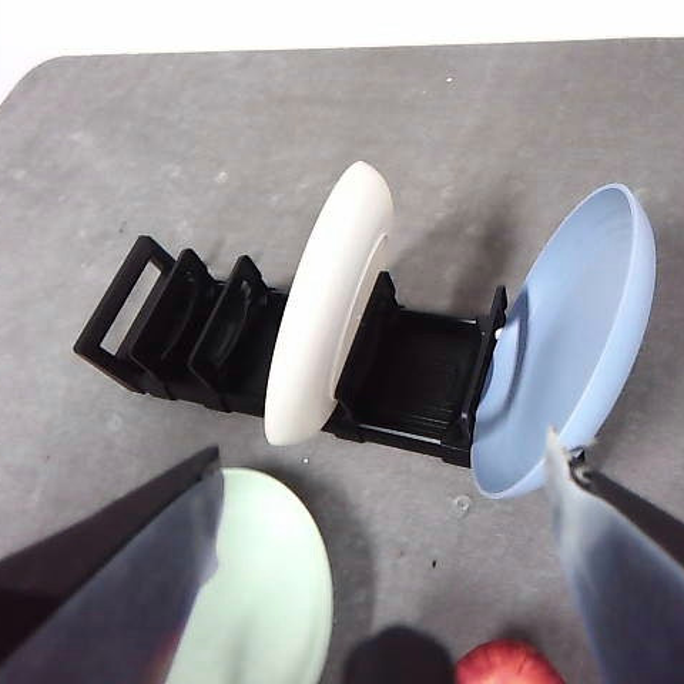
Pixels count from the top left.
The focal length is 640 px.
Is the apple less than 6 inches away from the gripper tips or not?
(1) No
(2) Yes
1
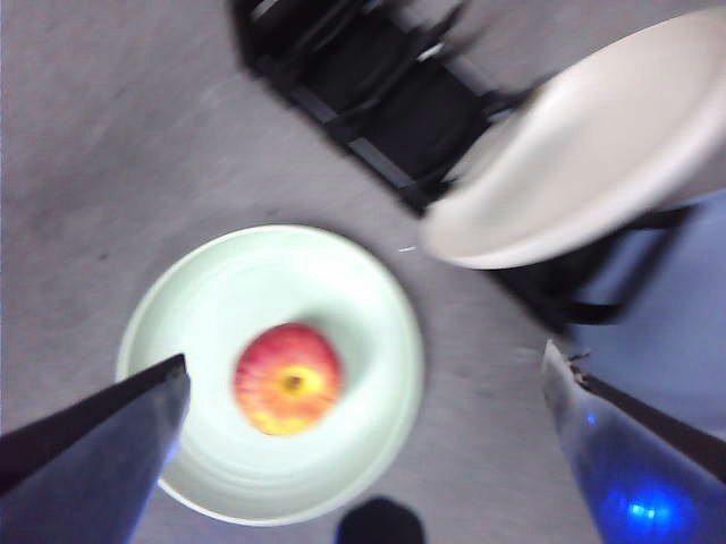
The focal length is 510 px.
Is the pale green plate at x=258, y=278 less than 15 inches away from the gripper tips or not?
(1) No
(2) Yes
2
